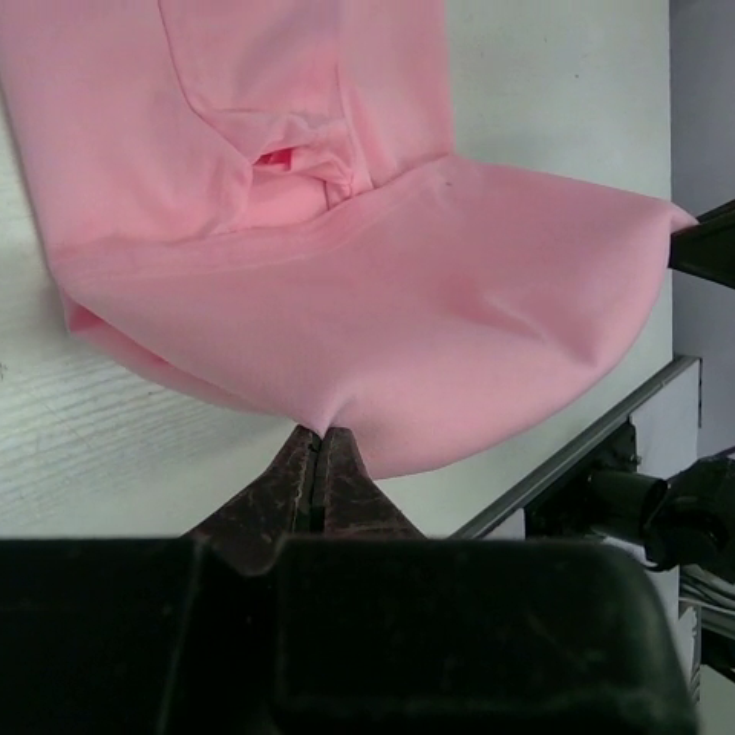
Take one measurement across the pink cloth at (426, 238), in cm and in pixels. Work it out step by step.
Real size ~ 26.5 cm
Opposite edges: (43, 238), (668, 238)
Size in the image = 668 - 43 = 625 px
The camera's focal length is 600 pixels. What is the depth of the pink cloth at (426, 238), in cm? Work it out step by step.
Distance from the camera = focal length * real size / size in the image = 600 * 26.5 / 625 = 25.4 cm
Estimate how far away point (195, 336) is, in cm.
20.4
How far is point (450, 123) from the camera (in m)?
0.366
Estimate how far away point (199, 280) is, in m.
0.240
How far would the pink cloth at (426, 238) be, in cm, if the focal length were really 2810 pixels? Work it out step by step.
Distance from the camera = focal length * real size / size in the image = 2810 * 26.5 / 625 = 119.1 cm
